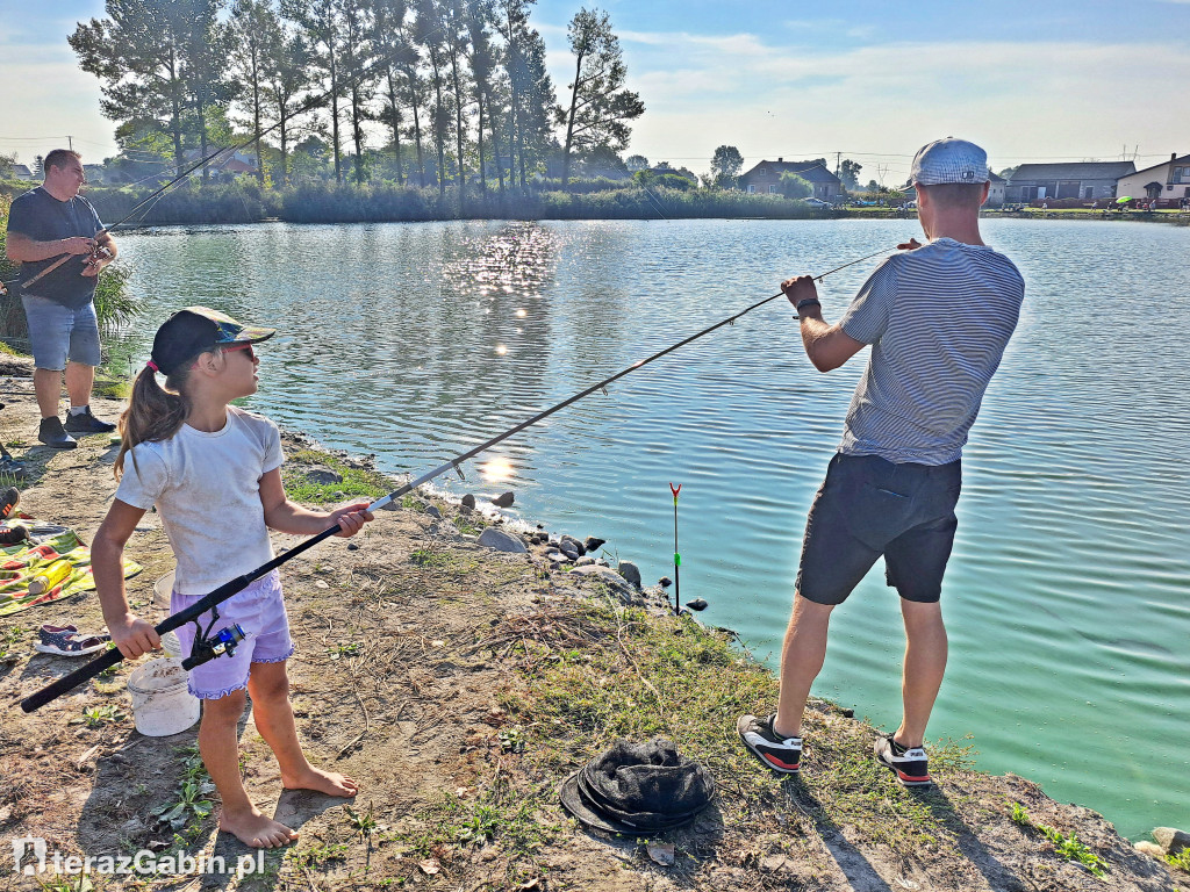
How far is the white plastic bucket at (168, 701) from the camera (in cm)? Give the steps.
Endpoints: (162, 657), (162, 736)
Real span ≈ 33.2 cm
Apparent span = 736 − 657 = 79 px
Focal length ≈ 800 px
Distance from the camera = focal length × real span ÷ apparent span = 800 × 33.2 ÷ 79 = 336.2 cm
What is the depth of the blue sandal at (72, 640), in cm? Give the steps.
Endpoints: (34, 641), (109, 643)
Real span ≈ 36.4 cm
Apparent span = √((109 − 34)² + (643 − 641)²) = 75 px
Distance from the camera = focal length × real span ÷ apparent span = 800 × 36.4 ÷ 75 = 388.3 cm
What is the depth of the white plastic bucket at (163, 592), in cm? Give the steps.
Endpoints: (169, 570), (163, 609)
Real span ≈ 17.7 cm
Apparent span = √((169 − 163)² + (609 − 570)²) = 39 px
Distance from the camera = focal length × real span ÷ apparent span = 800 × 17.7 ÷ 39 = 363.1 cm
